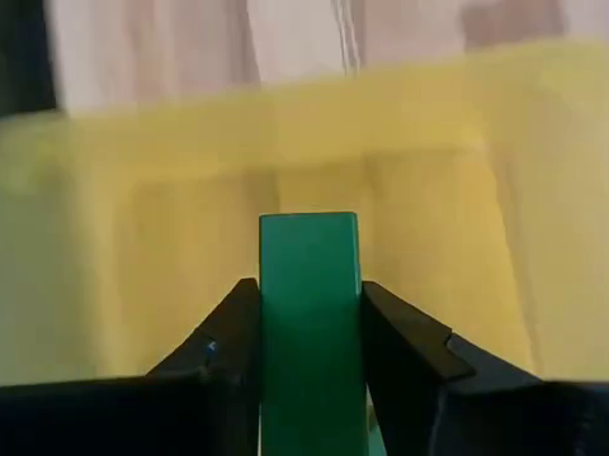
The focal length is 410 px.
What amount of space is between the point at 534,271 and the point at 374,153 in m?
0.080

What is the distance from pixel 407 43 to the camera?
180 mm

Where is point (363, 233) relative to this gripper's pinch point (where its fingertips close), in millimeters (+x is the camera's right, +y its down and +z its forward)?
(19, -16, 66)

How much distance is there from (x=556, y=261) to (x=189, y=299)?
0.153 meters

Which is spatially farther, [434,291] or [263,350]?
[434,291]

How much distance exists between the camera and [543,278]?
0.169 metres

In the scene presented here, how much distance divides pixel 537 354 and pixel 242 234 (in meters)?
0.129

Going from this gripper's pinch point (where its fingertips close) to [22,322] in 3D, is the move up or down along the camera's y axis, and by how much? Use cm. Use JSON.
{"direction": "down", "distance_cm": 2.6}

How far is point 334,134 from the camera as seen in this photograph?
0.180 m

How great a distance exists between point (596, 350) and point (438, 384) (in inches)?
5.61

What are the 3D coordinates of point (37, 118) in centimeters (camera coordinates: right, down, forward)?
(-12.9, -5.3, 19.3)

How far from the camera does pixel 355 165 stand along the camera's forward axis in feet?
0.584

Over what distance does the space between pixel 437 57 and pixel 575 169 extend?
0.238 ft

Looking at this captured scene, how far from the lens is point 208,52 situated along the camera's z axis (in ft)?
0.615

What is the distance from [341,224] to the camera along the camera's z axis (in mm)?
92

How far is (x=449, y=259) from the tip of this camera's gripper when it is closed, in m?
0.082

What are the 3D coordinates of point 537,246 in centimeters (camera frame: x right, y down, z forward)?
(9.4, 0.7, 17.0)

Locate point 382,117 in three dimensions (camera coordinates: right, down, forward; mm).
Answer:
(33, -48, 179)

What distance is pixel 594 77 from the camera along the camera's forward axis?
172mm

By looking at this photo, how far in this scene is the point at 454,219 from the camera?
173mm

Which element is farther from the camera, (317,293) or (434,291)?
(434,291)

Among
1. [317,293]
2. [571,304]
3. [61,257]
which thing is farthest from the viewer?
[61,257]

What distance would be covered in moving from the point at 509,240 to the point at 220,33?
0.509 feet

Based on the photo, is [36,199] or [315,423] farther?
[36,199]

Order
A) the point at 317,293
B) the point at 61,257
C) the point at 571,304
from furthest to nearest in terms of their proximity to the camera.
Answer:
1. the point at 61,257
2. the point at 571,304
3. the point at 317,293

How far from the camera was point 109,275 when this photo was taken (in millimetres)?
185

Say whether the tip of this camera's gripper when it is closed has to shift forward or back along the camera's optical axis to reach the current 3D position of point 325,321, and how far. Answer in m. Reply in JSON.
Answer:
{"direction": "back", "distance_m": 0.023}
